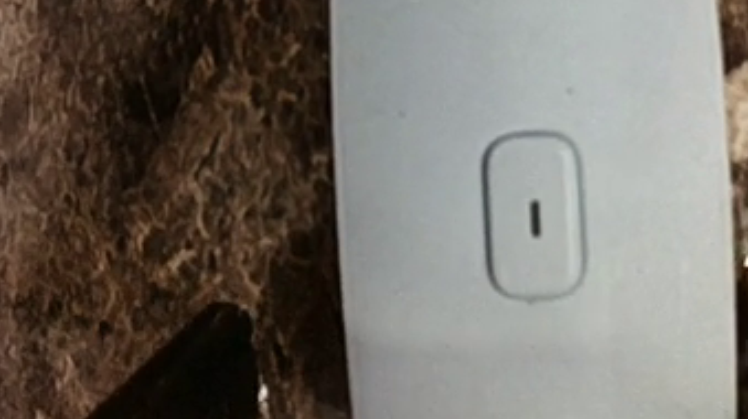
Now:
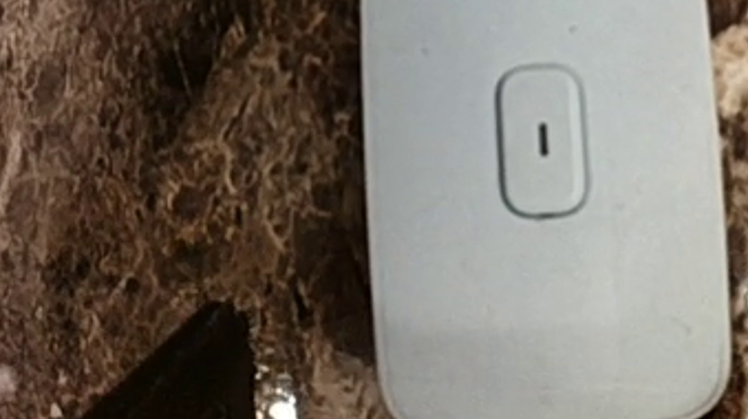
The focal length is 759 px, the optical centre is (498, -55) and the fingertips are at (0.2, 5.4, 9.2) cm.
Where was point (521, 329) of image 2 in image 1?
[510, 411]
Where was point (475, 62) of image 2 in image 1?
[459, 127]
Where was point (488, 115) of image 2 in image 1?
[474, 188]
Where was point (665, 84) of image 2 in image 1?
[672, 153]
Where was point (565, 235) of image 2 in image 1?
[559, 318]
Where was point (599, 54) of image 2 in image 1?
[599, 119]
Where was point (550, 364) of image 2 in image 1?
out of view
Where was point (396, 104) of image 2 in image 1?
[370, 171]
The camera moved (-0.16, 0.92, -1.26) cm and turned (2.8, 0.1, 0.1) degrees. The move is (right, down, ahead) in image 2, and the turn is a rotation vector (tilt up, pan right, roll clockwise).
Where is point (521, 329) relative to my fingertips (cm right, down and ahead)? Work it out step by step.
In image 1: (510, 411)
Lens distortion: too large to triangulate
Estimated depth ≈ 8.2 cm
Right of the camera ≈ 0.3 cm
Down from the camera ≈ 4.6 cm
From the fingertips = (right, down, depth) − fingertips = (0.3, 4.6, 8.2) − (0.2, 5.4, 9.2) = (0.1, -0.8, -1.0) cm
Between the fingers? maybe
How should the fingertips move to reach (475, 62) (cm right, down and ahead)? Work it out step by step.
In image 1: (459, 127)
Lens distortion: small
Without the rotation = (459, 127) rotated by (-2.8, -0.1, -0.1) degrees = (458, 167)
Shift in y = 167 − 62 = 105 px
Pixels from centre = 167 − (-55) = 222 px
Depth = (focal length × move down − pixels from centre × move ahead) ÷ shift = (759 × 0.92 − 222 × (-1.26)) ÷ 105 = (698.28 − (-279.72)) ÷ 105 = 978 ÷ 105 = 9.3 cm
Right of the camera = (x − centre x) × depth ÷ focal length = (475 − 498) × 9.3 ÷ 759 = -0.3 cm
Down from the camera = (y − centre y) × depth ÷ focal length = (62 − (-55)) × 9.3 ÷ 759 = 1.4 cm
From the fingertips = (right, down, depth) − fingertips = (-0.3, 1.4, 9.3) − (0.2, 5.4, 9.2) = (-0.5, -4.0, 0.1) cm
Between the fingers? no
